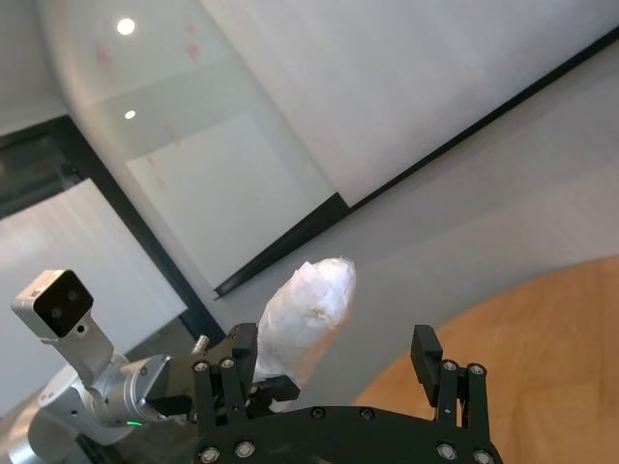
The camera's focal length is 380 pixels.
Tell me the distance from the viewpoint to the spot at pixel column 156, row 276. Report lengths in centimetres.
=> 224.0 cm
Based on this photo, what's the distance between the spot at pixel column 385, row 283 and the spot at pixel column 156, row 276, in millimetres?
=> 1727 mm
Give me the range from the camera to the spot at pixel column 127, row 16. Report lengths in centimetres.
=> 110.9 cm
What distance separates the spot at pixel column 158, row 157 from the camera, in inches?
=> 60.8 in
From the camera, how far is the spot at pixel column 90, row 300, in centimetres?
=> 31.6 cm
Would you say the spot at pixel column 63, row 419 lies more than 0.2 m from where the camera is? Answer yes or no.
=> yes
